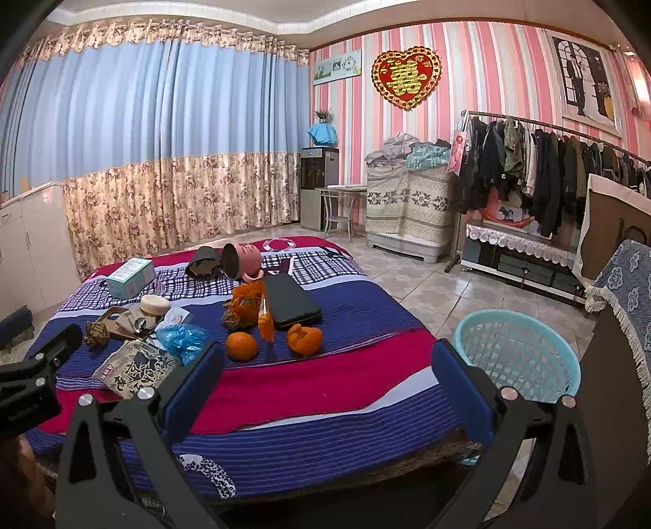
**Question:** Who's closer to the camera, the spot at x=424, y=142 or the spot at x=538, y=225? Reply in plain English.
**Answer:** The spot at x=538, y=225, I think.

**Question:** distance from camera to the spot at x=253, y=130? Reply in plain English.
**Answer:** 2.46 metres.

**Question:** Determine the distance from the spot at x=538, y=225 to the spot at x=284, y=61. Reply in plain English.
**Answer:** ~3.37 metres

**Question:** What's the spatial distance between the spot at x=242, y=260 and the spot at x=368, y=199? Reply in plain English.
**Answer:** Close to 1.97 metres.

